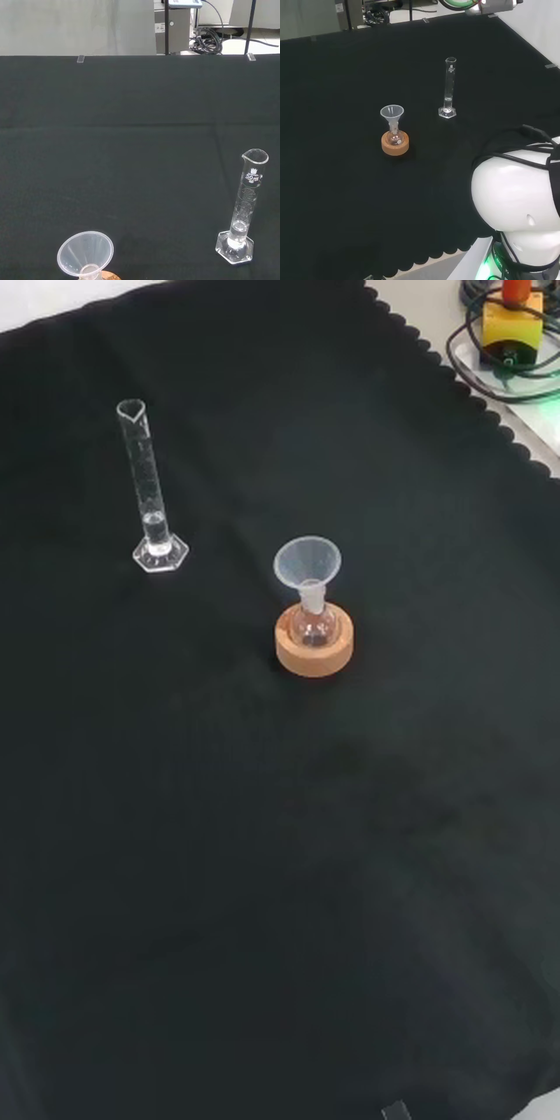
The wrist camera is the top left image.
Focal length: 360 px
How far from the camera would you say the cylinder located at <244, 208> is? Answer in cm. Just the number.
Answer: 48
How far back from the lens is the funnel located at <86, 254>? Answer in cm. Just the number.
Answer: 44
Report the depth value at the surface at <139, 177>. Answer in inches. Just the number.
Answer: 27
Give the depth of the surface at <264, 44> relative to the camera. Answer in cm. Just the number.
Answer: 247
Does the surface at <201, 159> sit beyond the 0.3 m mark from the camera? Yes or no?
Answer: yes
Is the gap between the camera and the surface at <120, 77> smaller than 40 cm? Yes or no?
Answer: no
